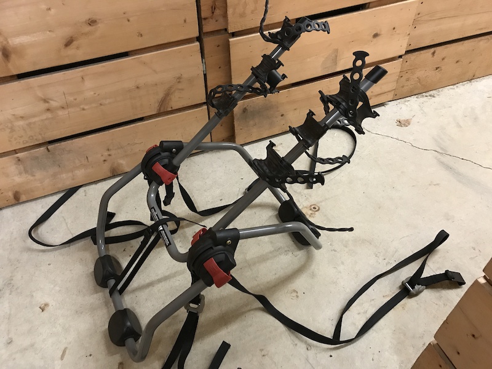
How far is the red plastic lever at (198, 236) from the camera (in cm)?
105.0
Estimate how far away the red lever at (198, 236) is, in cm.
105.0
